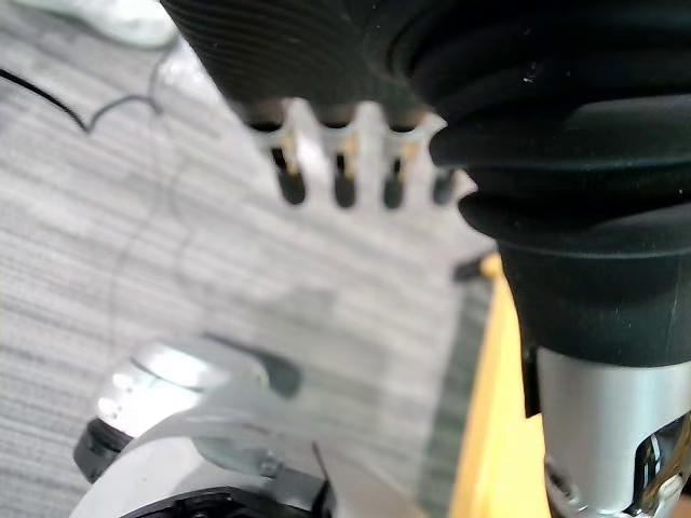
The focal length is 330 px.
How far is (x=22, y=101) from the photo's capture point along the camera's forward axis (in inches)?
19.31

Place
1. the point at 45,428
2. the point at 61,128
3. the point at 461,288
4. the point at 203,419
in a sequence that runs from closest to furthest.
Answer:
the point at 203,419
the point at 45,428
the point at 61,128
the point at 461,288

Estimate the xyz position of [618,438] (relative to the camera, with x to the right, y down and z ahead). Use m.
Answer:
(0.059, 0.037, 0.073)

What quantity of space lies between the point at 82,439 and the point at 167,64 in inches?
24.56

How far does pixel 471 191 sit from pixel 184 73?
2.310ft

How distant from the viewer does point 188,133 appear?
0.576m

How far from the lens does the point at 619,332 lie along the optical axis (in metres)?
0.062

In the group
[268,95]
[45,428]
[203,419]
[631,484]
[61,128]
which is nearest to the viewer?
[631,484]

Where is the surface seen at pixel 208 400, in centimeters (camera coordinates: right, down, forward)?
(-9.7, 8.7, 21.8)

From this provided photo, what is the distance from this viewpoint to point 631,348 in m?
0.062

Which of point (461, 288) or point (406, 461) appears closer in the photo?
point (406, 461)

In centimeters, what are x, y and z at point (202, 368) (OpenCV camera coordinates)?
(-11.5, 7.4, 24.7)

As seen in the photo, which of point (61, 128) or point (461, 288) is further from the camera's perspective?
point (461, 288)

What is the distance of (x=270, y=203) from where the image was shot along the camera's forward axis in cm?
60.5

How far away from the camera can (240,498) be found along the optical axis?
0.094 meters

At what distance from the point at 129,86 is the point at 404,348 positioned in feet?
2.218

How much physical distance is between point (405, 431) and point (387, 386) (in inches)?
3.44

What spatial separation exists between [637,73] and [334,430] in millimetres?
605

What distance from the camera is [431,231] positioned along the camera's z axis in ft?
2.392

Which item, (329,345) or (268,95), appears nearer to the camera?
(268,95)

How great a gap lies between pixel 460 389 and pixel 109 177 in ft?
2.416

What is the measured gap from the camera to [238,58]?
81 millimetres

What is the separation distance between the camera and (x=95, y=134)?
20.51 inches
